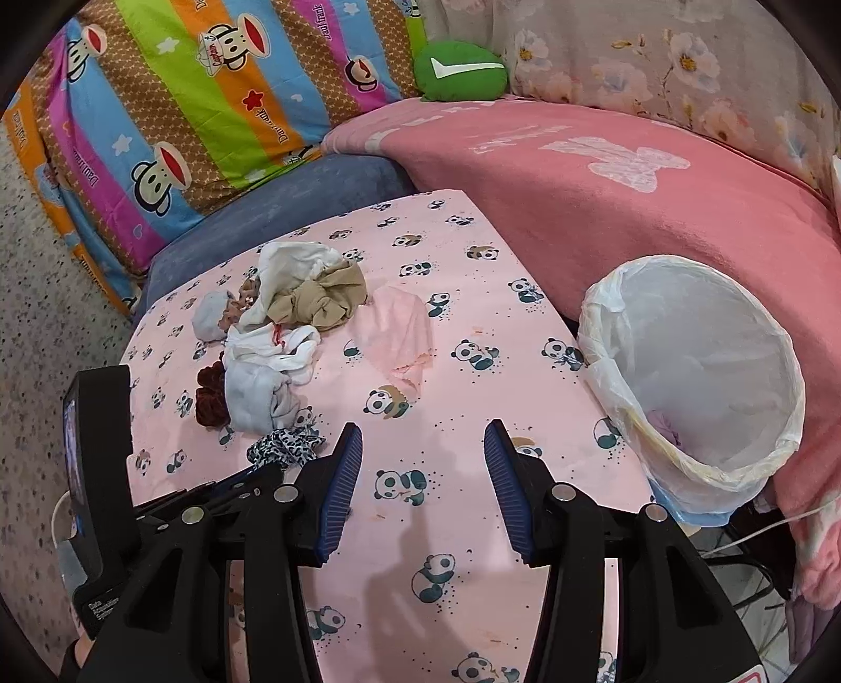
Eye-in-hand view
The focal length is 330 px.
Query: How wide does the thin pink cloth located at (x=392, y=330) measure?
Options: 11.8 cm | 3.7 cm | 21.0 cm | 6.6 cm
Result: 6.6 cm
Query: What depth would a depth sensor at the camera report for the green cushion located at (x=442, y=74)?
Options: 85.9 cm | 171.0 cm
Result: 85.9 cm
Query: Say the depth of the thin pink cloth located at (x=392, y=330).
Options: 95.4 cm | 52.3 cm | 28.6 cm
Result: 28.6 cm
